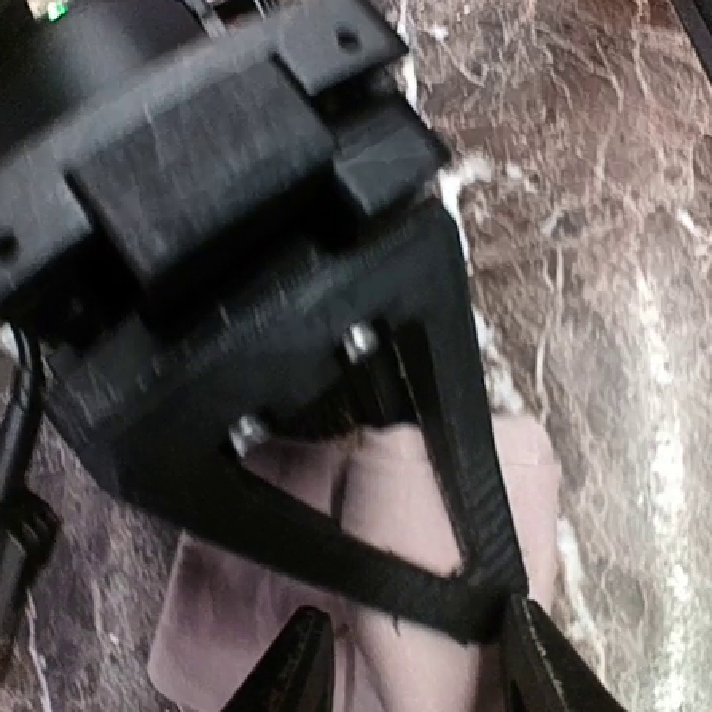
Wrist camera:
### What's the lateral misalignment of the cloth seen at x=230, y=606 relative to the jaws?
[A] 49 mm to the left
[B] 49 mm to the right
A

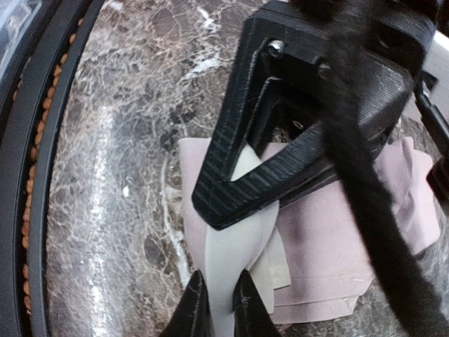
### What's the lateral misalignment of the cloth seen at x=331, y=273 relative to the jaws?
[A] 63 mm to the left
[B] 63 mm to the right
B

